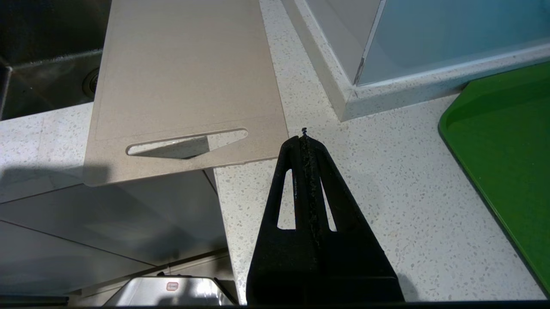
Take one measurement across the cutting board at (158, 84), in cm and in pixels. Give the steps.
Physical size ≈ 26.6 cm
Edge pixels: (95, 94), (272, 67)
Size in pixels = √((272 − 95)² + (94 − 67)²) = 179 px
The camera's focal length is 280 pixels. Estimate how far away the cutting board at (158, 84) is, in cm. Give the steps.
Distance = focal length × physical size / size in pixels = 280 × 26.6 / 179 = 41.6 cm
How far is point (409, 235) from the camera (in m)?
0.280
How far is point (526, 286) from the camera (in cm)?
25.2
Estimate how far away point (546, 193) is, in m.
0.297
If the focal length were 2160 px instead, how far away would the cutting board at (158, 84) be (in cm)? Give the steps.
Distance = focal length × physical size / size in pixels = 2160 × 26.6 / 179 = 321.0 cm
